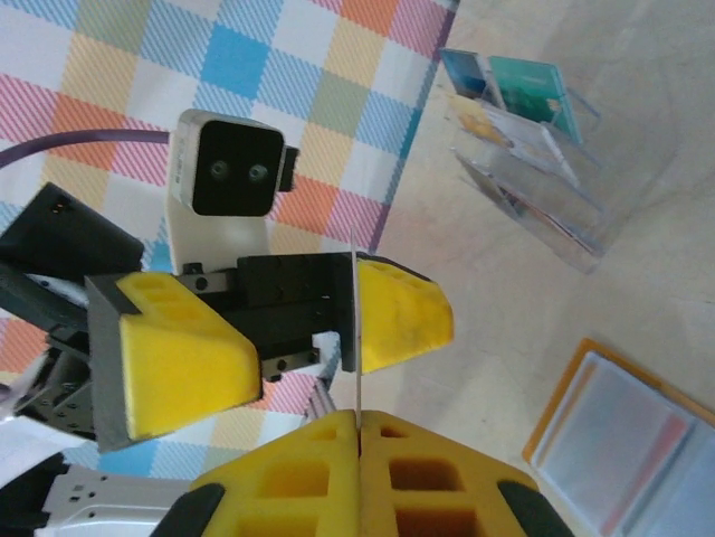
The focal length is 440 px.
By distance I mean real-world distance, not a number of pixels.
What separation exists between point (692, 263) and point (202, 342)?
28.3cm

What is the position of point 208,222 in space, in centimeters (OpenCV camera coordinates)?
(-6.8, -2.3, 20.7)

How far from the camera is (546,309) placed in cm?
35.6

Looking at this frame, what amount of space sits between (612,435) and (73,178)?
0.730m

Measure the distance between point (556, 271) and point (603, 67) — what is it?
6.95 inches

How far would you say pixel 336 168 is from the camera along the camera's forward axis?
2.499ft

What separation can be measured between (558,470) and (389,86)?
64.9 centimetres

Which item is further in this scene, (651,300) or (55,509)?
(55,509)

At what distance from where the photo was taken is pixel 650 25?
0.332 meters

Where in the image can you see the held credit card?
[359, 386]

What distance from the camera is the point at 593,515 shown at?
268mm

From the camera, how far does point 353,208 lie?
30.93 inches

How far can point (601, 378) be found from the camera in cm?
28.7

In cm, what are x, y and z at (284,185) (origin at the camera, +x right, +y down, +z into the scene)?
(-3.3, -4.1, 21.5)

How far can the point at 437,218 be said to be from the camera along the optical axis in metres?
0.565

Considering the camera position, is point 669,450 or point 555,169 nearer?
point 669,450

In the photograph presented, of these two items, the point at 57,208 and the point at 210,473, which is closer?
the point at 210,473

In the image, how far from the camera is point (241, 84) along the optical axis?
0.689m
